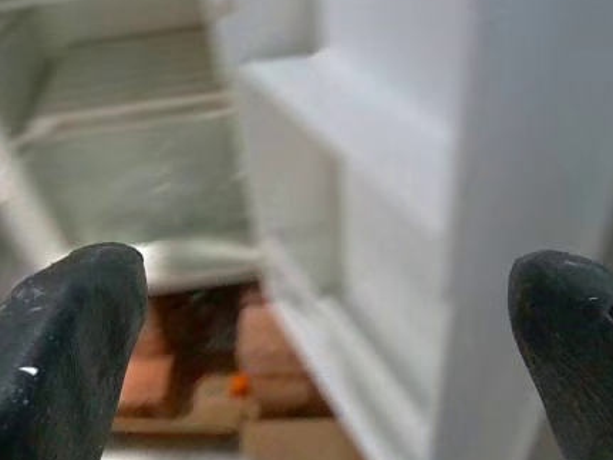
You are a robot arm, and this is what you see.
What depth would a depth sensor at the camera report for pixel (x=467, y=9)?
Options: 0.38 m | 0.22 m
0.22 m
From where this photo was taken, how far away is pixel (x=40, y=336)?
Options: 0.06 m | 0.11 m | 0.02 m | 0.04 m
0.06 m
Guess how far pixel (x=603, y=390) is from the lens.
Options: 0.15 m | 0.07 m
0.07 m
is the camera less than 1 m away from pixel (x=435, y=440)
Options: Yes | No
Yes
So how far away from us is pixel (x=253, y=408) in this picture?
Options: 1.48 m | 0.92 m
0.92 m
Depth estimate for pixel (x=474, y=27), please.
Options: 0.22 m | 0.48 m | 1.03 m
0.22 m
